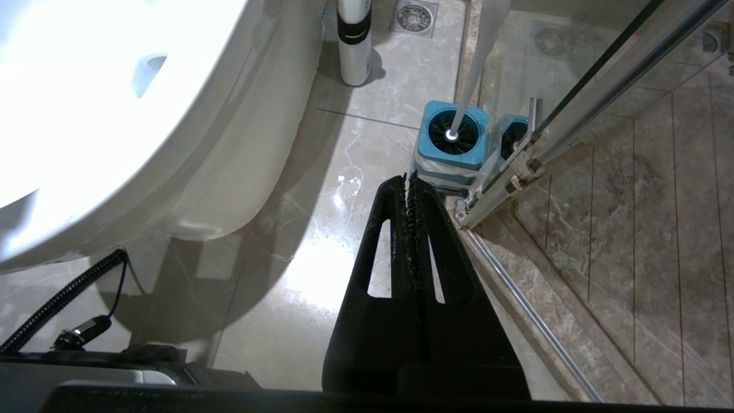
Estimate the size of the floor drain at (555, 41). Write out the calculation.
True span ≈ 7.9 cm
Opposite edges: (534, 40), (569, 43)
Span in the image = √((569 − 534)² + (43 − 40)²) = 35 px
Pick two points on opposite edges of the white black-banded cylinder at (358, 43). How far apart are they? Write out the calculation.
True span ≈ 5.8 cm
Opposite edges: (339, 43), (370, 43)
Span in the image = 370 − 339 = 31 px
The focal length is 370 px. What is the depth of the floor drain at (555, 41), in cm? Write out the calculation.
Distance from the camera = focal length × true span / span in the image = 370 × 7.9 / 35 = 83.5 cm
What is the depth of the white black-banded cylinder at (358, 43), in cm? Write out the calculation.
Distance from the camera = focal length × true span / span in the image = 370 × 5.8 / 31 = 69.2 cm
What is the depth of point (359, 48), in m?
0.678
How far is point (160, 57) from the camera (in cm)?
53.4
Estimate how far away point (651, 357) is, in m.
0.643
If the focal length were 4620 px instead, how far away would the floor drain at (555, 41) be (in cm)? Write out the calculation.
Distance from the camera = focal length × true span / span in the image = 4620 × 7.9 / 35 = 1042.8 cm
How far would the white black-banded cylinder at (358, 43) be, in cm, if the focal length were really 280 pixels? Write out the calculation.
Distance from the camera = focal length × true span / span in the image = 280 × 5.8 / 31 = 52.4 cm
